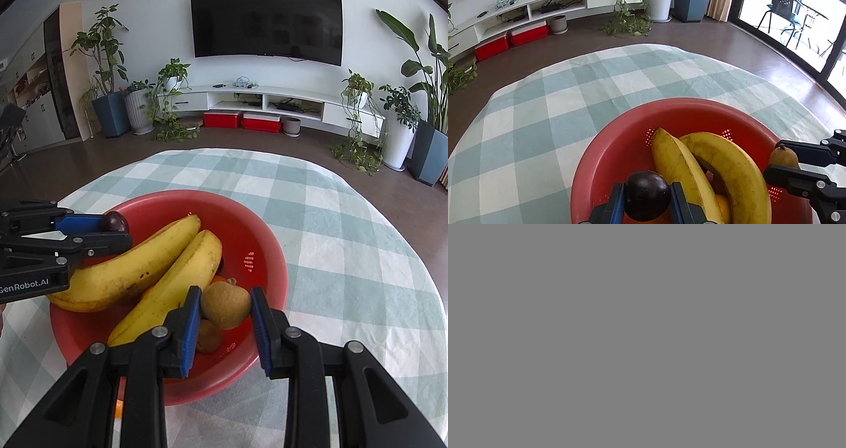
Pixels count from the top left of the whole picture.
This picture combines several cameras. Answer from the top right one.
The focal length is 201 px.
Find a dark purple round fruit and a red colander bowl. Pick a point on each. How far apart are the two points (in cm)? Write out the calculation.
Dark purple round fruit: pixel (647, 200), depth ~ 10.8 cm
Red colander bowl: pixel (601, 164), depth ~ 14.8 cm
Gap across the image ~ 3.8 cm
Depth gap = 14.8 - 10.8 = 4.0 cm
Total distance = sqrt(gap across the image**2 + depth gap**2) = sqrt(3.8**2 + 4.0**2) = 5.5 cm
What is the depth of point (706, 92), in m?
0.296
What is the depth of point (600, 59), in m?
0.337
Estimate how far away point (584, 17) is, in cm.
173.5
